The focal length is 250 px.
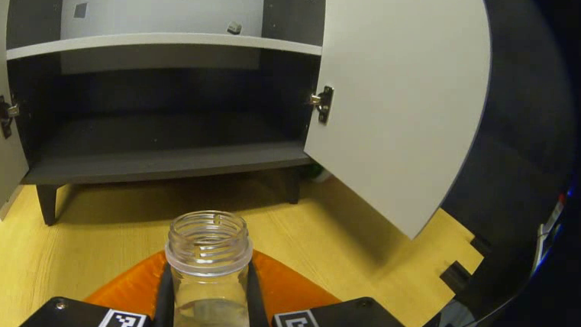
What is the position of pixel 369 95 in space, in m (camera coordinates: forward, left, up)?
(0.284, -0.103, 0.091)

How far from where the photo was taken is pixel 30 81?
17.6cm

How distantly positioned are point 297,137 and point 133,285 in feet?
1.218

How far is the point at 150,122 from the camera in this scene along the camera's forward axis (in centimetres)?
39.2

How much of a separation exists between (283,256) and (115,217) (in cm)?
28.4

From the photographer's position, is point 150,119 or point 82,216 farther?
point 150,119

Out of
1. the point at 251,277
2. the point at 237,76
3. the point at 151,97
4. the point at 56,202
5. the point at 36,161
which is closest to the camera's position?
the point at 251,277

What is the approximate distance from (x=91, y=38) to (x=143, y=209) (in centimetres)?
32.0

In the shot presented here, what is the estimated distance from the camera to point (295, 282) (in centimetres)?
11.5

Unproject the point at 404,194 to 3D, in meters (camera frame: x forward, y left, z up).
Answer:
(0.259, -0.134, -0.041)

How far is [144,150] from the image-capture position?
0.305 metres

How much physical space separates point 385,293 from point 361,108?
0.314m

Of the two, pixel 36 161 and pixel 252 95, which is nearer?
pixel 36 161

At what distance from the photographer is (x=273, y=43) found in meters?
0.281

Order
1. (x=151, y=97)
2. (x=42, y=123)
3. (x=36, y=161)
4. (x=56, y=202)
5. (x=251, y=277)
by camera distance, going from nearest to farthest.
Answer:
(x=251, y=277) < (x=36, y=161) < (x=42, y=123) < (x=56, y=202) < (x=151, y=97)

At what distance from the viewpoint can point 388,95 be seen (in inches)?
10.27

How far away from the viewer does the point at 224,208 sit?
41.3 centimetres

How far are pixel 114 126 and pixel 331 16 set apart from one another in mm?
427

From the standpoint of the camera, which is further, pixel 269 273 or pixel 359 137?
pixel 359 137

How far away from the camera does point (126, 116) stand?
394 mm

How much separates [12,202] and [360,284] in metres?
0.658

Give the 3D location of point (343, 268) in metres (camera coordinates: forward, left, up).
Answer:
(0.354, -0.097, -0.186)

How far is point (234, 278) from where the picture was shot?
11.3 cm
